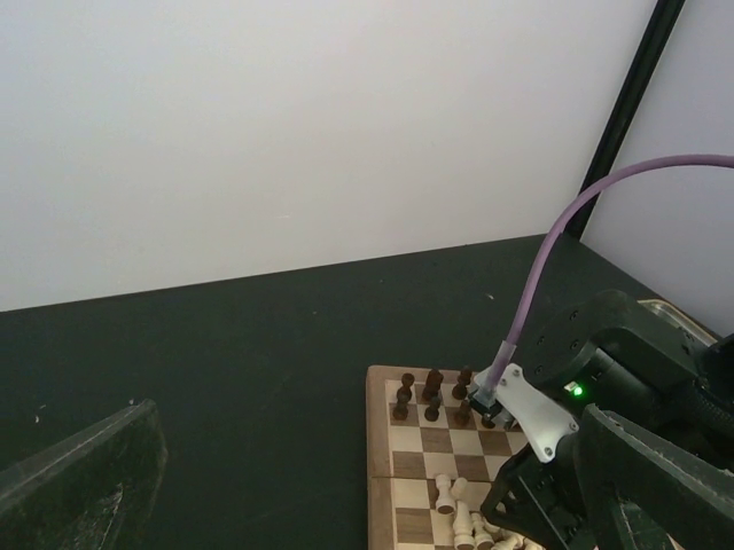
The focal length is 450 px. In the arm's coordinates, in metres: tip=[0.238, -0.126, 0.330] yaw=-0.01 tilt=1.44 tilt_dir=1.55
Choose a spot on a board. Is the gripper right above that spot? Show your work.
Board: pixel (411, 449)
Where the gripper would land: below the image
Gap right in the image ≈ 0.076 m
Gap up in the image ≈ 0.213 m
Image right, in the arm's axes = (cos(yaw), sin(yaw)) = (cos(-0.01), sin(-0.01)) = (1.000, -0.010)
Image up, in the arm's axes = (-sin(yaw), cos(yaw)) = (0.010, 1.000)
Move = gap right · image right + gap up · image up = 0.076 · (1.000, -0.010) + 0.213 · (0.010, 1.000) = (0.078, 0.212) m
New position = tip + move = (0.238, -0.126) + (0.078, 0.212) = (0.316, 0.086) m
Distance to move = √(0.078² + 0.212²) = 0.226 m
Lined up (within 0.02 m)? 0.226 ≥ 0.02, so no
